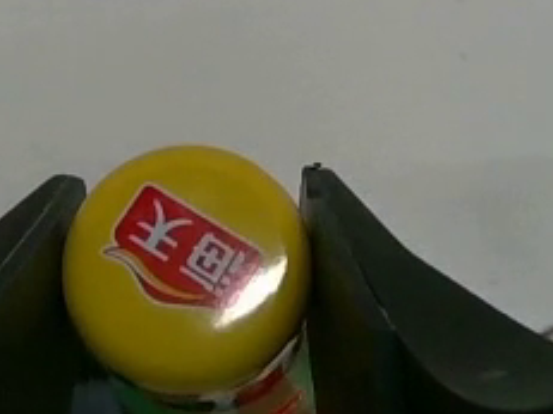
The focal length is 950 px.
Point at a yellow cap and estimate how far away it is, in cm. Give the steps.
Position in the image: (185, 278)
Opposite edges: (185, 147), (185, 393)
Span in the image = 393 − 147 = 246 px
Physical span ≈ 3.2 cm
Depth = focal length × physical span ÷ span in the image = 950 × 3.2 ÷ 246 = 12.4 cm
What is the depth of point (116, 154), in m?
0.44
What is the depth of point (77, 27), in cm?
47.3
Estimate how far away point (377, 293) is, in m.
0.09
